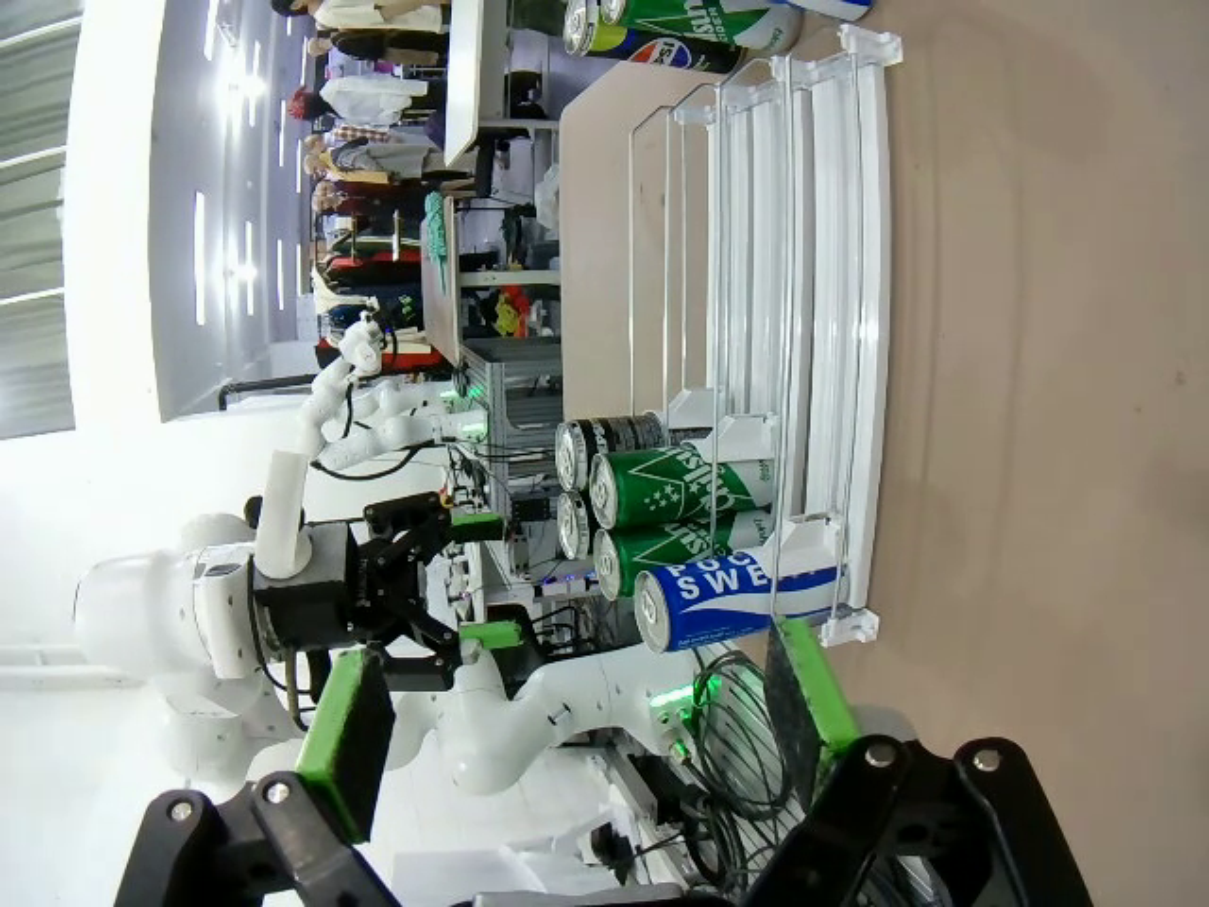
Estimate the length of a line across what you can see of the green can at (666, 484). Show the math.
Physical size ~ 13.8 cm
Edges: (589, 494), (771, 471)
Size in the image = sqrt((771 - 589)**2 + (494 - 471)**2) = 183 px
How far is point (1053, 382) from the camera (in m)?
0.276
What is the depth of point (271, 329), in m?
5.930
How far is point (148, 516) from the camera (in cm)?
364.4
